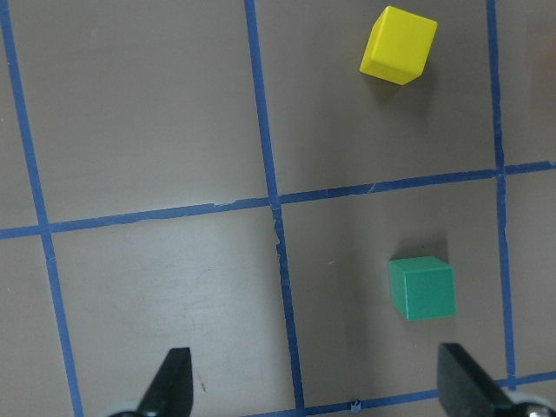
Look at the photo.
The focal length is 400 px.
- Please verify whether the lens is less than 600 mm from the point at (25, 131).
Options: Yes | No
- Yes
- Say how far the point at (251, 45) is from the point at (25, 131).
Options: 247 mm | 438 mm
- 247 mm
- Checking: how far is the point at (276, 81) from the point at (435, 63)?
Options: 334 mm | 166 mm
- 166 mm
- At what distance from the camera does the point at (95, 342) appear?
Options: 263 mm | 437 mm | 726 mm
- 437 mm
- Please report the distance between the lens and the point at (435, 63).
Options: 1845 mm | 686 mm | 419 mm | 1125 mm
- 419 mm
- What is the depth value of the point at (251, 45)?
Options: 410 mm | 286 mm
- 410 mm
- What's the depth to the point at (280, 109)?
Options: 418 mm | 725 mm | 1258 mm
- 418 mm
